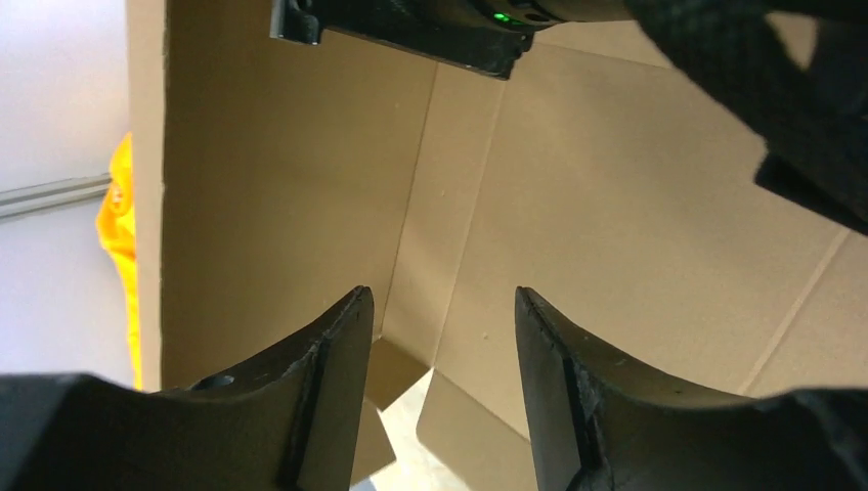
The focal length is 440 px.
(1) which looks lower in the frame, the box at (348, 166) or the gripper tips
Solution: the gripper tips
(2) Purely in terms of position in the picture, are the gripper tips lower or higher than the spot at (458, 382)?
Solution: higher
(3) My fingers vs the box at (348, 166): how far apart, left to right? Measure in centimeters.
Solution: 6.2 to the left
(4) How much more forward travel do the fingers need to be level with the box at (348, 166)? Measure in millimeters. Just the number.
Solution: 147
